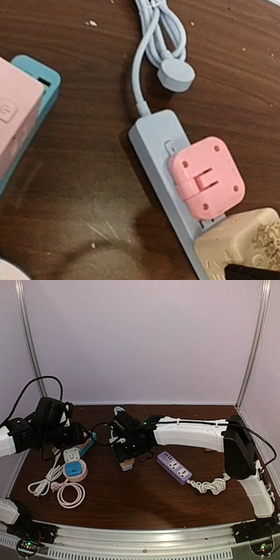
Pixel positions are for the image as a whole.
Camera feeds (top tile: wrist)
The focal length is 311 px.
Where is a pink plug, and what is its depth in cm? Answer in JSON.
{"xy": [205, 178], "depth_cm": 27.0}
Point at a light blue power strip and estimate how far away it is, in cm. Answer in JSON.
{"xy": [154, 138], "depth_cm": 27.7}
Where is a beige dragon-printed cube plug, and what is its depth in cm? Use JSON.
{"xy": [242, 248], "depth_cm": 21.6}
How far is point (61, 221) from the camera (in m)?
0.25
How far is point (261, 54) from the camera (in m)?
0.43
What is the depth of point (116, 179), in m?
0.28
